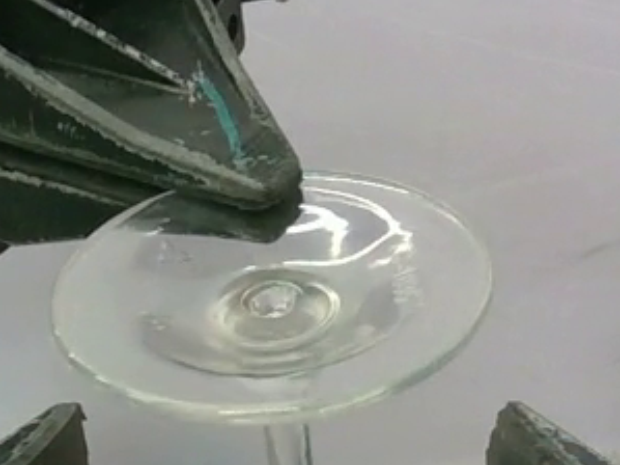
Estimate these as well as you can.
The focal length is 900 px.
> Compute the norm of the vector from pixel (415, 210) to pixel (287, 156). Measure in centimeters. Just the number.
2.6
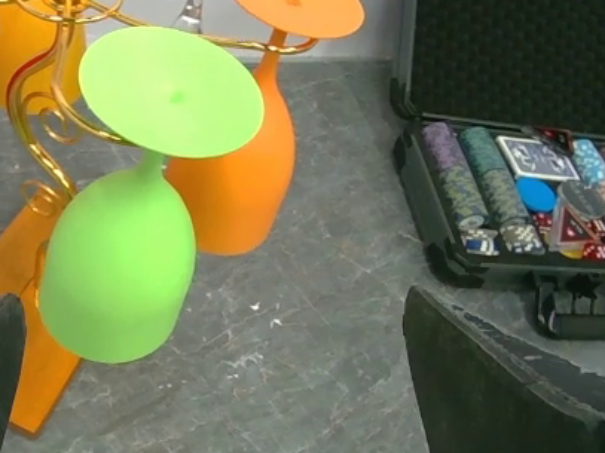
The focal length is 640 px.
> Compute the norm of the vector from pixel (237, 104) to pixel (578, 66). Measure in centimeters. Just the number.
74.4
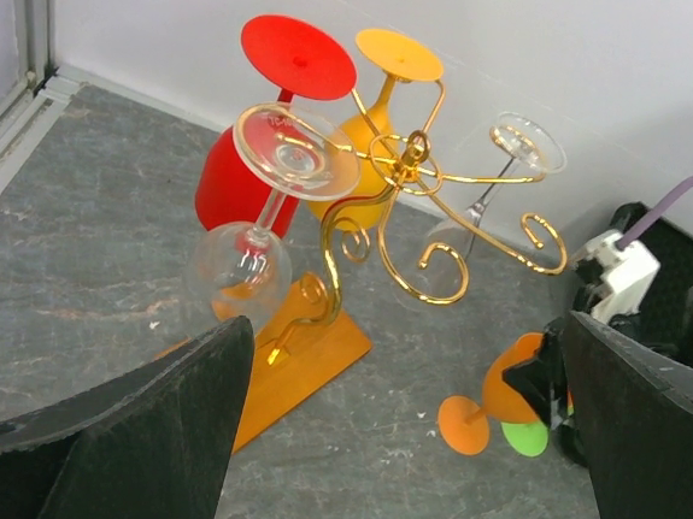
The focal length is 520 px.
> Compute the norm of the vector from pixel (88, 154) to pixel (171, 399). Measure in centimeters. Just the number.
64.1
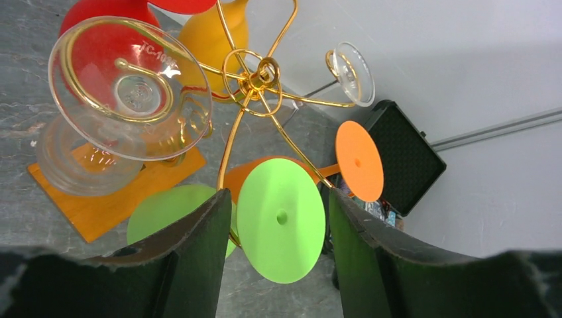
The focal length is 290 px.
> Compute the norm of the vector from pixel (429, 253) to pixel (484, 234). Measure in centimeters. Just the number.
88.7
